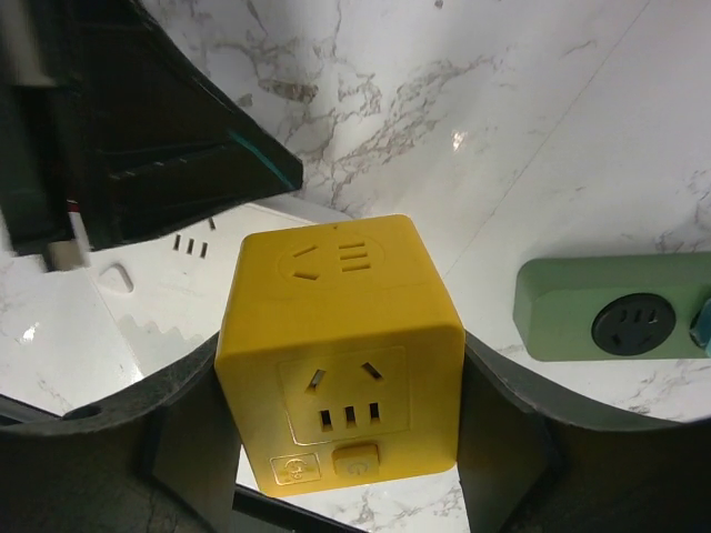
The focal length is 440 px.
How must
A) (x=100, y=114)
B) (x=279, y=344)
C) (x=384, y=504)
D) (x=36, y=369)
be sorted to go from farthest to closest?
(x=384, y=504) > (x=36, y=369) > (x=100, y=114) > (x=279, y=344)

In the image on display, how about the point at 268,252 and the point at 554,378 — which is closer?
the point at 268,252

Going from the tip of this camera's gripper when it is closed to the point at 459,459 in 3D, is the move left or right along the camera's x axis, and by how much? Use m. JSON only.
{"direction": "right", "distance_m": 0.031}

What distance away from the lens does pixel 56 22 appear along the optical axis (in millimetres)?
98

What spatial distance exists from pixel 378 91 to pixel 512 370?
140mm

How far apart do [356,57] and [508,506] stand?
17.2cm

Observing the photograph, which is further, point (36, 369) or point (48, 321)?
point (36, 369)

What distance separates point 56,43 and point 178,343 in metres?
0.15

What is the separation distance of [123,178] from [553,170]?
179mm

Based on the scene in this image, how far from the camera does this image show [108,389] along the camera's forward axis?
0.31 metres

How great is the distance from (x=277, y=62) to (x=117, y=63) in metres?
0.08

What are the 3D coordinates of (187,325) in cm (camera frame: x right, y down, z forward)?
(-8.1, 2.8, 21.1)

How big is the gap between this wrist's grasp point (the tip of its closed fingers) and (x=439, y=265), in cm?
9.9

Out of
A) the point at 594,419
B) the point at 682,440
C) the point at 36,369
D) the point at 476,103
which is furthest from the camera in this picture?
the point at 36,369

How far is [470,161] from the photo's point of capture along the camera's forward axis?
7.98 inches

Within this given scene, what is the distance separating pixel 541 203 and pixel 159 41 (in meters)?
0.17

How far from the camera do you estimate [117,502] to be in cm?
6.2

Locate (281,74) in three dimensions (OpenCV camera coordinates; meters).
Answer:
(-0.032, -0.085, 0.191)

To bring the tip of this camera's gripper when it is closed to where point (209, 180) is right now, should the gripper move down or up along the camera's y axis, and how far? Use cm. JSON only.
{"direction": "up", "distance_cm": 5.2}

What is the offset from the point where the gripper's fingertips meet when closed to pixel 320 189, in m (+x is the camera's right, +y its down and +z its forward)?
(-0.014, -0.060, 0.067)

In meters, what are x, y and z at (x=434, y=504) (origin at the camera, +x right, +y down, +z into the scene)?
(0.065, 0.189, 0.344)

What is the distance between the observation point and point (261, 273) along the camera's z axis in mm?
123

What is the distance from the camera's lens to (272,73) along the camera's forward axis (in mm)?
191

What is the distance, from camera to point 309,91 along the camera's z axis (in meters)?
0.19

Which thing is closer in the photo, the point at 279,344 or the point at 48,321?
the point at 279,344

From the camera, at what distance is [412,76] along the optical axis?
186 mm

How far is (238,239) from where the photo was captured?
0.20 metres
